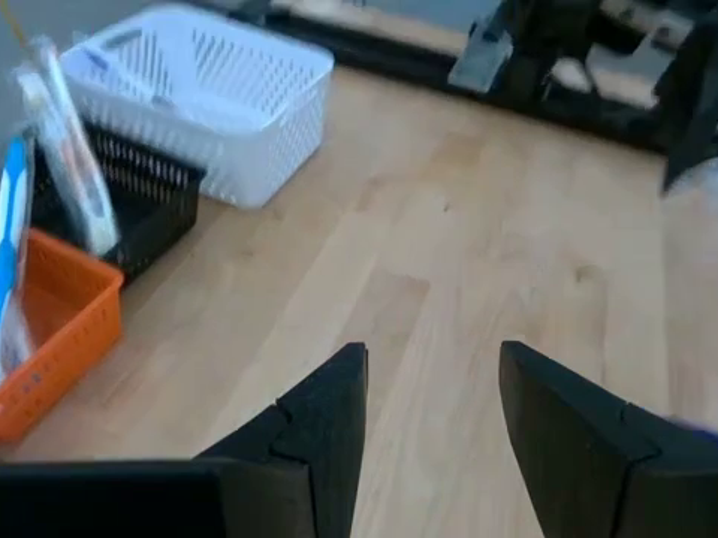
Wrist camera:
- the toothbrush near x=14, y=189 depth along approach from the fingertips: 0.21 m.
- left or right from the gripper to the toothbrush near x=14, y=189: Left.
